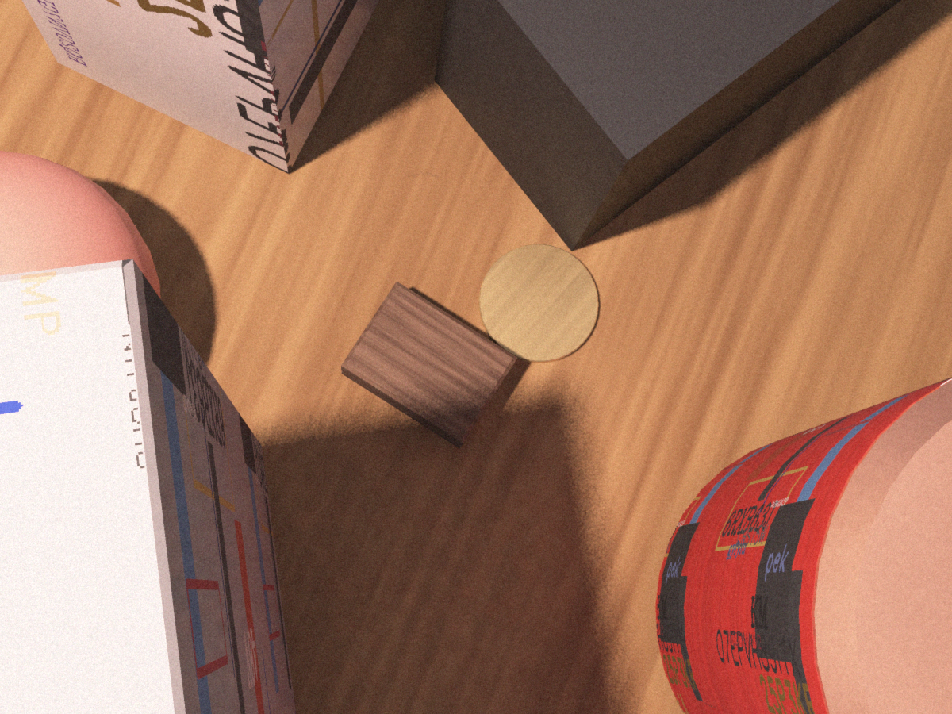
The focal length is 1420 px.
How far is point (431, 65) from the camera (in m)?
0.304
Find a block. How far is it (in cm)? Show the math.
Position in the image: (428, 364)
Endpoints: (367, 326), (488, 403)
Apparent size = √((488 − 367)² + (403 − 326)²) = 143 px
Physical size ≈ 2.8 cm
Distance from the camera = focal length × physical size / apparent size = 1420 × 2.8 / 143 = 27.8 cm
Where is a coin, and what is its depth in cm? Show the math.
Position in the image: (538, 303)
Endpoints: (489, 268), (587, 337)
Apparent size = √((587 − 489)² + (337 − 268)²) = 120 px
Physical size ≈ 2.5 cm
Distance from the camera = focal length × physical size / apparent size = 1420 × 2.5 / 120 = 29.6 cm
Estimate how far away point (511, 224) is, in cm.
30.0
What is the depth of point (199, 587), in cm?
14.2
